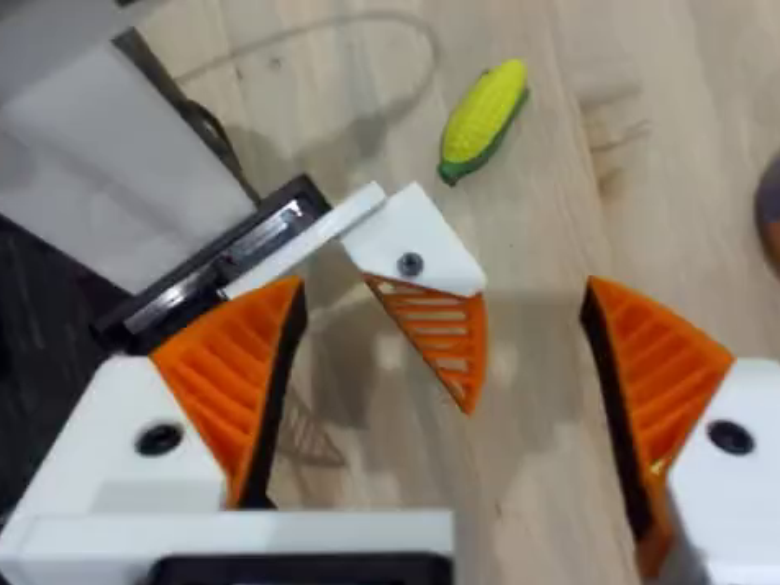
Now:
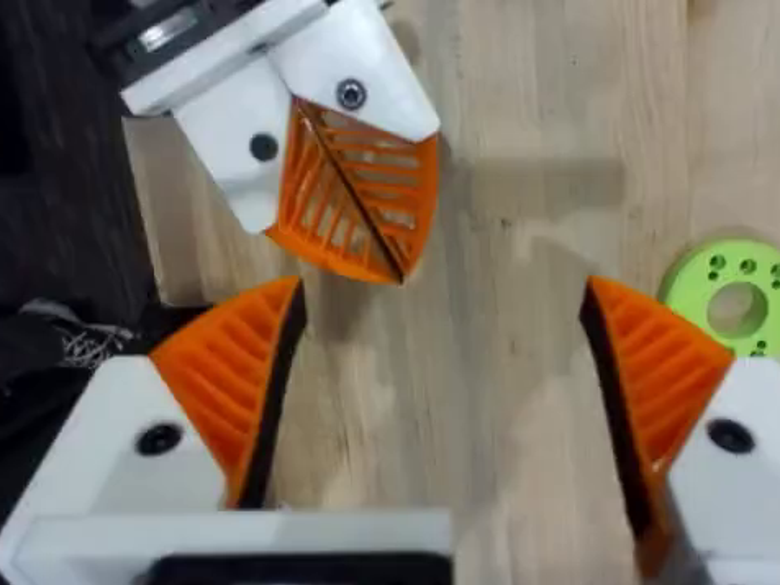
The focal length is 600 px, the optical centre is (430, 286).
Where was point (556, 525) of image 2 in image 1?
out of view
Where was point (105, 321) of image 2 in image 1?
hidden
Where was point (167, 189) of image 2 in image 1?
hidden
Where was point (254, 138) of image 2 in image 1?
hidden
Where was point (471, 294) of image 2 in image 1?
[452, 464]
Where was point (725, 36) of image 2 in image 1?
[634, 209]
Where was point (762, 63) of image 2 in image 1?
[671, 226]
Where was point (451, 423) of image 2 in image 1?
out of view
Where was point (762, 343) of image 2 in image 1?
hidden
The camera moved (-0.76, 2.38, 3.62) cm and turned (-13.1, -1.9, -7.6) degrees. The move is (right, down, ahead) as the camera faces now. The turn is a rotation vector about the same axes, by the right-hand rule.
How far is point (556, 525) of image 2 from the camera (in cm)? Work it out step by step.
Same point in image 1: out of view, so can't triangulate
Estimated depth ≈ 44.2 cm
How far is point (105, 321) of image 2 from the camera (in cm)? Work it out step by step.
Same point in image 1: hidden, so can't triangulate
Estimated depth ≈ 131.2 cm
